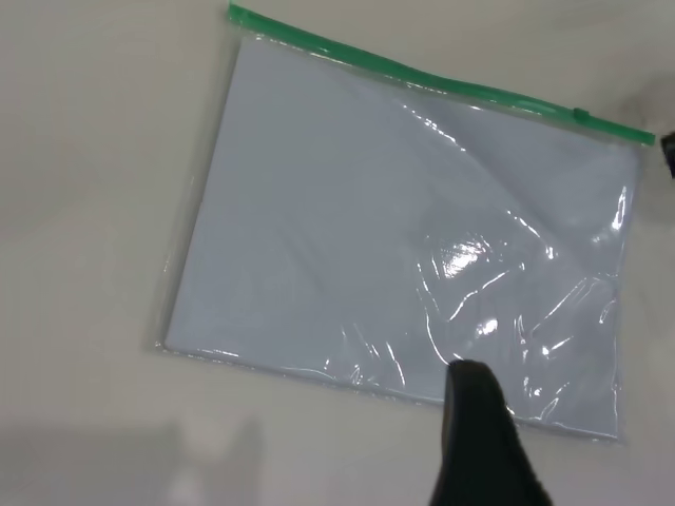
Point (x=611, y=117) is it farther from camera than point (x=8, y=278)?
Yes
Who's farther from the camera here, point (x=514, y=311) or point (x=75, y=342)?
Point (x=514, y=311)
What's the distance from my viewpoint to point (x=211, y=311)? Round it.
Approximately 15 inches
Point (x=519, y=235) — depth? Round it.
Approximately 18 inches
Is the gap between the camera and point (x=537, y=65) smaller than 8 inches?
No
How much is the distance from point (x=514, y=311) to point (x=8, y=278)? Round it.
Approximately 12 inches
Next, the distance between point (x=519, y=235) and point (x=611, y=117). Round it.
Approximately 5 inches
